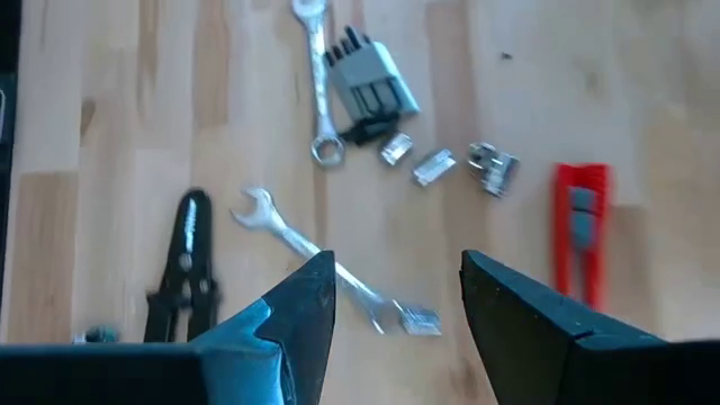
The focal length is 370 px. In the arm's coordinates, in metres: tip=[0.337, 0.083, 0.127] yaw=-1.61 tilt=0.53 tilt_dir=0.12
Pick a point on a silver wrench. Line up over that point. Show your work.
Silver wrench: at (297, 240)
Going straight down, the gripper lands at: (401, 264)
Gap right in the picture ≈ -0.070 m
Gap up in the picture ≈ 0.016 m
Picture right, in the arm's axes = (cos(yaw), sin(yaw)) = (cos(-1.61), sin(-1.61)) = (-0.039, -0.999)
Picture up, in the arm's axes = (-sin(yaw), cos(yaw)) = (0.999, -0.039)
Move = gap right × picture right + gap up × picture up = -0.070 × (-0.039, -0.999) + 0.016 × (0.999, -0.039) = (0.019, 0.069) m
Target = tip + move = (0.337, 0.083) + (0.019, 0.069) = (0.356, 0.152) m
Length of the move = √(0.019² + 0.069²) = 0.072 m
Lined up to begin with (within 0.02 m)? 0.072 ≥ 0.02, so no
